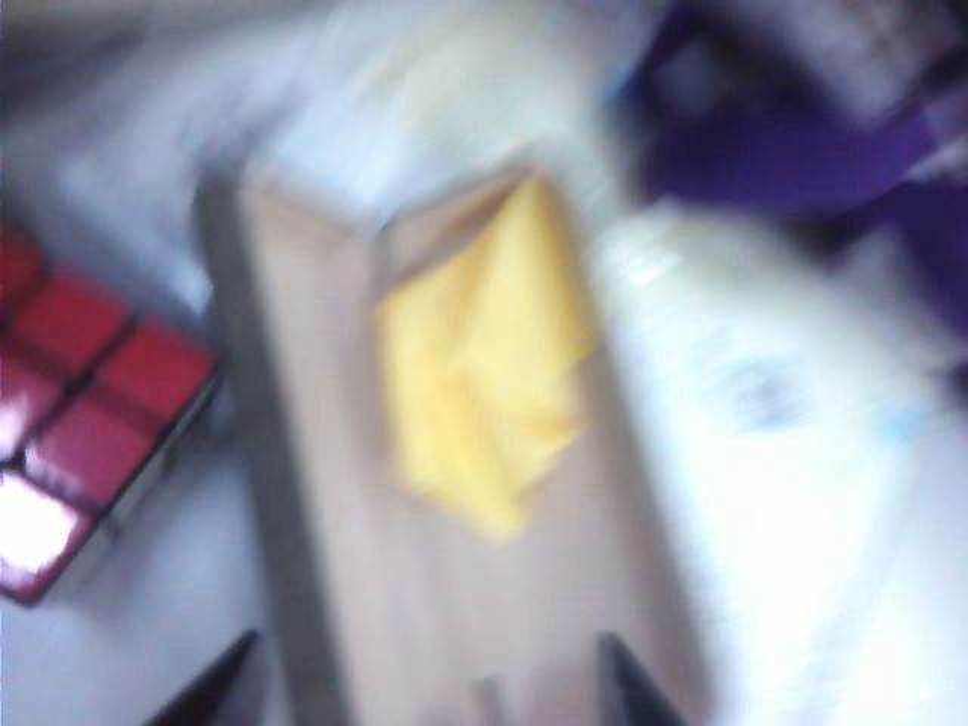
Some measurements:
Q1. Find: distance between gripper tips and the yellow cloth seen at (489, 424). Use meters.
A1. 0.100 m.

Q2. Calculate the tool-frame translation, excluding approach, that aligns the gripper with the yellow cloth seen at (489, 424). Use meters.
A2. 0.006 m right, then 0.029 m down.

